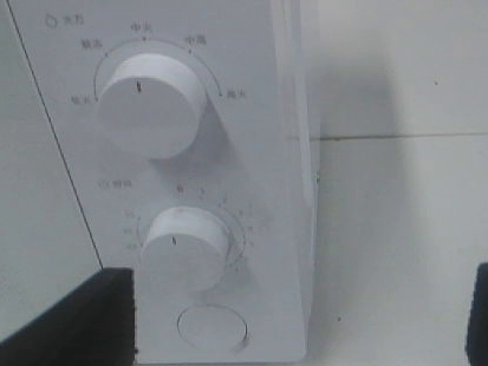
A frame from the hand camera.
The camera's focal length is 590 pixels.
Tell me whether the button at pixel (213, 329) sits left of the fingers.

yes

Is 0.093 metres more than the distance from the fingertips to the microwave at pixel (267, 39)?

no

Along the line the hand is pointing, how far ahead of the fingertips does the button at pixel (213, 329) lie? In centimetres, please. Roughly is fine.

15 centimetres

